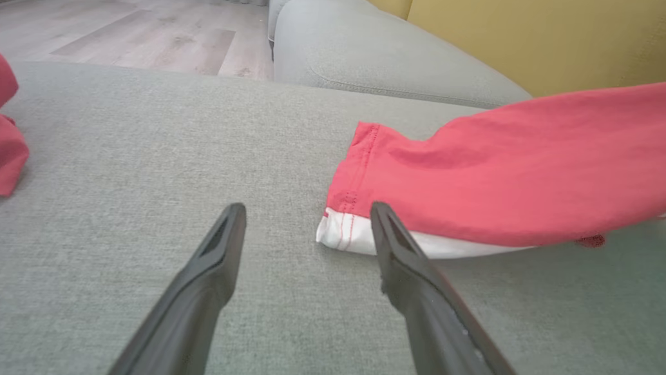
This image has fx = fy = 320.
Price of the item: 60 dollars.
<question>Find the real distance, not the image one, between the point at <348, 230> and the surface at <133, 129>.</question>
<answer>Between the point at <348, 230> and the surface at <133, 129>, the distance is 7.3 inches.</answer>
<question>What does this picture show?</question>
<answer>A gripper's two dark fingers reach over a grey upholstered surface where a piece of red fabric with a white edge lies, with more red fabric at the left edge.</answer>
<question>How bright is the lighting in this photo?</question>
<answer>The scene is brightly and evenly lit.</answer>
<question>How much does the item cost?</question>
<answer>60 dollars</answer>
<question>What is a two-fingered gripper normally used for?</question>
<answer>It is used for grasping and holding objects.</answer>
